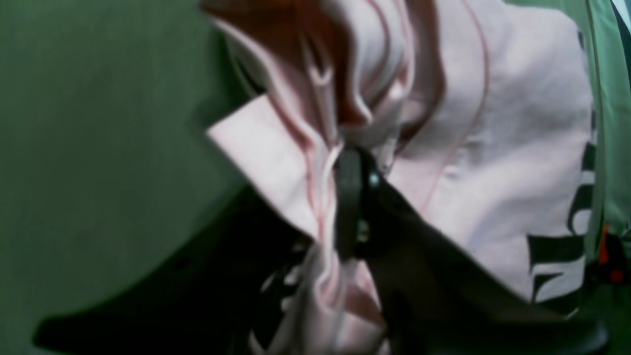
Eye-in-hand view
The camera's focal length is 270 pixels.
<question>Estimate the distance between the camera and the point at (191, 25). [cm]</question>
<answer>9.8 centimeters</answer>
<question>Estimate the distance between the camera and the point at (105, 38). [cm]</question>
<answer>8.5 centimeters</answer>
<question>Estimate the distance between the camera and the point at (135, 258). [cm]</question>
<answer>8.7 centimeters</answer>
<question>Estimate the distance between the camera and the point at (71, 183). [cm]</question>
<answer>8.0 centimeters</answer>
